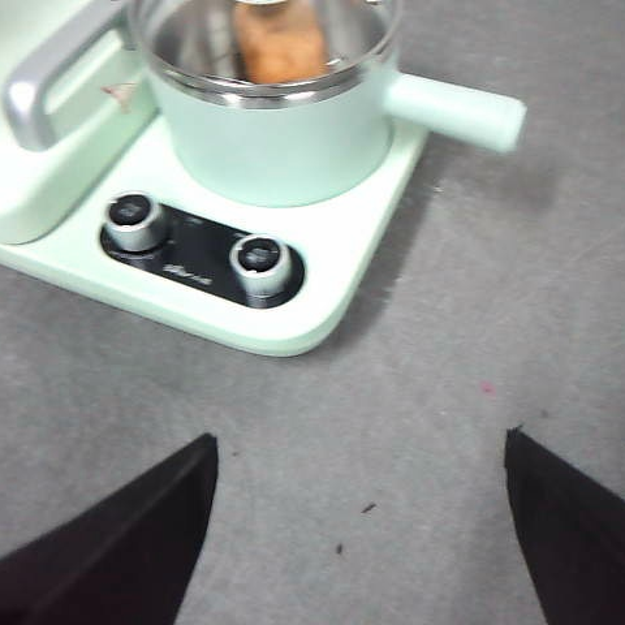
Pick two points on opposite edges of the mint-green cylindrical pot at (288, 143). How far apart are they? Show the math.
Actual size: about 21.2 cm
Edge pixels: (159, 103), (521, 103)
Size in pixels = 521 - 159 = 362 px
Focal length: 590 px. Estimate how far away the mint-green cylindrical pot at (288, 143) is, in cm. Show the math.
Distance from the camera = focal length * actual size / size in pixels = 590 * 21.2 / 362 = 34.6 cm
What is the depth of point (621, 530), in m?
0.082
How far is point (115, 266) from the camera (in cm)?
35.2
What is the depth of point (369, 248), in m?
0.370
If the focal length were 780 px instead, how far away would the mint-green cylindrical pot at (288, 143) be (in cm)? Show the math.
Distance from the camera = focal length * actual size / size in pixels = 780 * 21.2 / 362 = 45.7 cm
